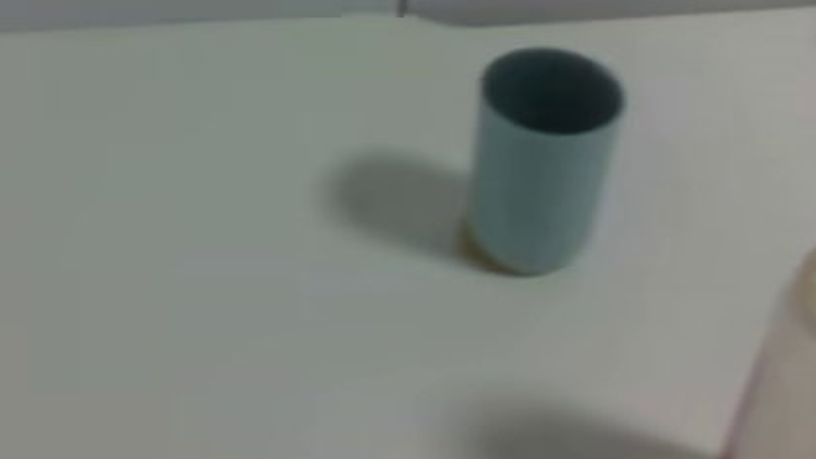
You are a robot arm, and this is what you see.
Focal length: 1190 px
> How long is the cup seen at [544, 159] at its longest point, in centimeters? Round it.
Roughly 11 centimeters at its longest.
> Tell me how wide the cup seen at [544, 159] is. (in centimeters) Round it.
Maybe 6 centimeters.
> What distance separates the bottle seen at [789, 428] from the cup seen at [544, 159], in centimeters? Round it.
Best guess: 16 centimeters.
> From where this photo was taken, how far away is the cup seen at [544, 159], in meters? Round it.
About 0.54 meters from the camera.
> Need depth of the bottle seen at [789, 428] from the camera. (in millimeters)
The depth is 416 millimeters.
